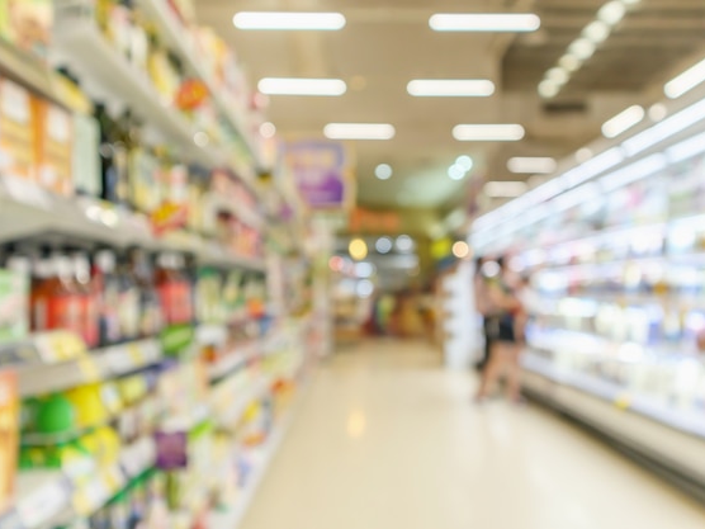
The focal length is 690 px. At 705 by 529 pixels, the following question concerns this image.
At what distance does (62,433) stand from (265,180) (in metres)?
3.41

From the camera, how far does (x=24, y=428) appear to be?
1628mm

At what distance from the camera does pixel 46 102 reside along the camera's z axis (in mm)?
1464

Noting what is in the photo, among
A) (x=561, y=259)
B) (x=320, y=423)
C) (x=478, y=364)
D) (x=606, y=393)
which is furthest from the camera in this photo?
(x=478, y=364)

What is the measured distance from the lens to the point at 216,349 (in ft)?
10.6

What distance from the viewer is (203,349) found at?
9.94 feet

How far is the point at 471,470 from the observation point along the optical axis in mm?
4097

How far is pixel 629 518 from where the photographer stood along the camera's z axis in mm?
3130

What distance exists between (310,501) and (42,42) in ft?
8.86

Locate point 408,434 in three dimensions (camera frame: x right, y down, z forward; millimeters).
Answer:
(431, 1296, 5218)

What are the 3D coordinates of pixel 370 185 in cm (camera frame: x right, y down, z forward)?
(49, -207, 1806)

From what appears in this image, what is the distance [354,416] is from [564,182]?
272cm

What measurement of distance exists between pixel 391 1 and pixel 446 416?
197 inches

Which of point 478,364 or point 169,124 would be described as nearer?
point 169,124

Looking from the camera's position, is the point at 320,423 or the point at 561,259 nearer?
the point at 320,423

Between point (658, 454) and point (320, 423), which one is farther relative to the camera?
point (320, 423)

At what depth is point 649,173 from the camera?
462 cm

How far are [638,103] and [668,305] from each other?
9.14 m

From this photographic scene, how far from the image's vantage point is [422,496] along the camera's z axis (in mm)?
3557

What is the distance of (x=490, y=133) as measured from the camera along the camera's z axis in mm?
11860

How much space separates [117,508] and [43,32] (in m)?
1.24

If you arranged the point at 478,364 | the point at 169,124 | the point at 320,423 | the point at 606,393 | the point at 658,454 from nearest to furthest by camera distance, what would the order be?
the point at 169,124
the point at 658,454
the point at 606,393
the point at 320,423
the point at 478,364

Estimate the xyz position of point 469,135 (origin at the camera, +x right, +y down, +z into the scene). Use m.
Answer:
(2.07, -2.28, 12.02)
